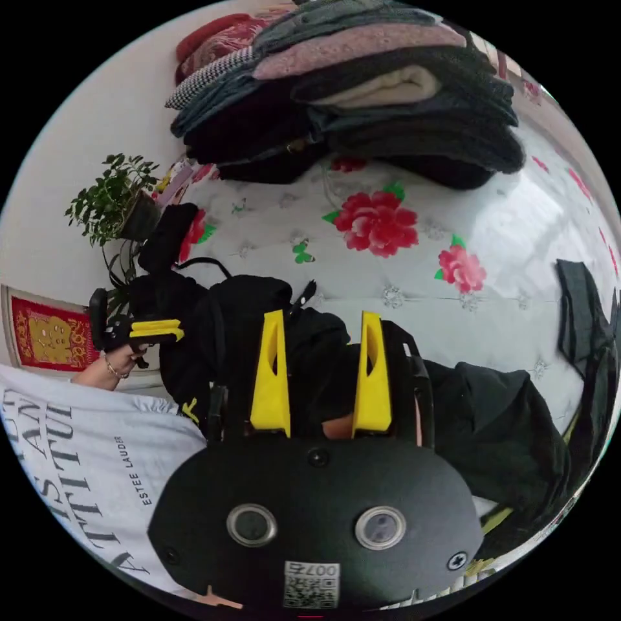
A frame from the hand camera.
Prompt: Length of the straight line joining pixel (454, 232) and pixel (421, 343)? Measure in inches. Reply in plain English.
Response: Taking depth into account, pixel (454, 232) and pixel (421, 343) are 7.4 inches apart.

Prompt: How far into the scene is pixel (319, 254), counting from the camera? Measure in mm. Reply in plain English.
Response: Pixel (319, 254) is at a depth of 285 millimeters.

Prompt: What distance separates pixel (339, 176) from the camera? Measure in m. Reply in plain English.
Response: From the viewpoint of this photo, pixel (339, 176) is 0.303 meters away.

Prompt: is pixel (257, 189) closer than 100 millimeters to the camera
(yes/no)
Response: No

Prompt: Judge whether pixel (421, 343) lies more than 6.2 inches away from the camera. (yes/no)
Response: Yes

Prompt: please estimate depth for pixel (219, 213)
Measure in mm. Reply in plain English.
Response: From where the picture was taken, pixel (219, 213) is about 400 millimeters away.

